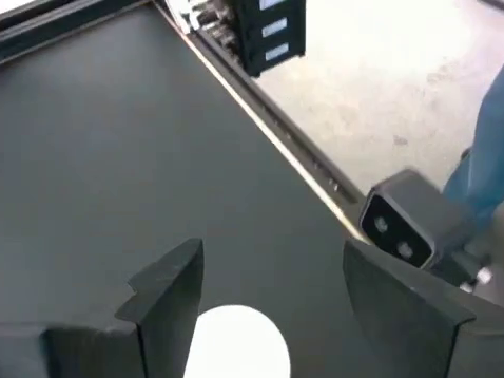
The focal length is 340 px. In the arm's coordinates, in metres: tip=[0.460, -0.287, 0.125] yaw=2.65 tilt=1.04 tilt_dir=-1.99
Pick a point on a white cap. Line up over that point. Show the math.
White cap: at (237, 339)
Spot straight below the gripper: (284, 345)
Error right in the picture ≈ -0.017 m
Error up in the picture ≈ -0.016 m
Picture right, in the arm's axes = (cos(yaw), sin(yaw)) = (cos(2.65), sin(2.65)) = (-0.882, 0.472)
Picture up, in the arm's axes = (-sin(yaw), cos(yaw)) = (-0.472, -0.882)
Move = error right × picture right + error up × picture up = -0.017 × (-0.882, 0.472) + (-0.016) × (-0.472, -0.882) = (0.023, 0.006) m
Goal = tip + move = (0.460, -0.287) + (0.023, 0.006) = (0.483, -0.281) m
Length of the move = √(0.023² + 0.006²) = 0.024 m
Lined up before the move (within 0.02 m)? 0.024 ≥ 0.02, so no
